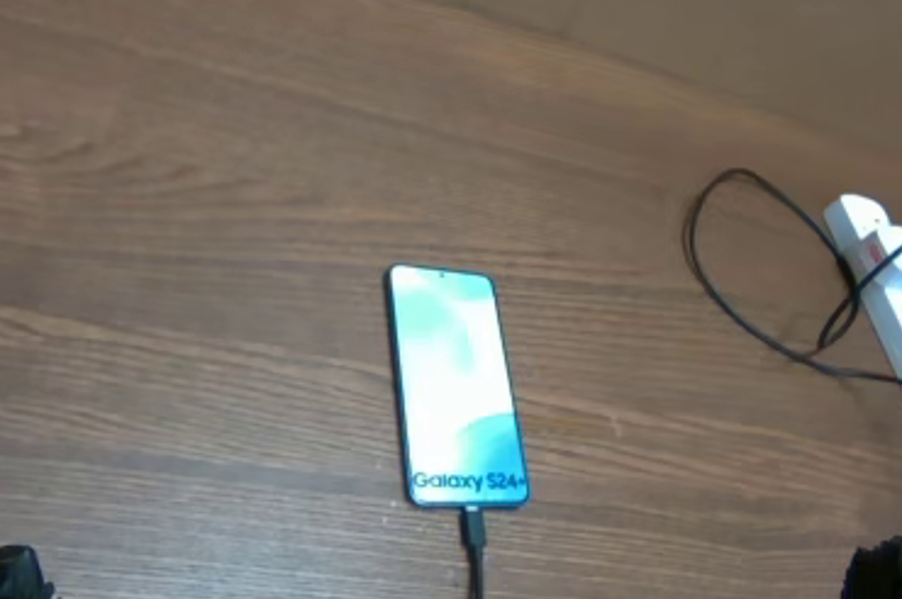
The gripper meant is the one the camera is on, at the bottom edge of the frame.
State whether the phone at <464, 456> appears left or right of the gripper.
Right
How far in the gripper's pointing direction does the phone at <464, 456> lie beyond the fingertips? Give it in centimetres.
30 centimetres
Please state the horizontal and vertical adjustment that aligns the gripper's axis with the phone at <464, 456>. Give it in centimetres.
Right by 2 centimetres / down by 20 centimetres
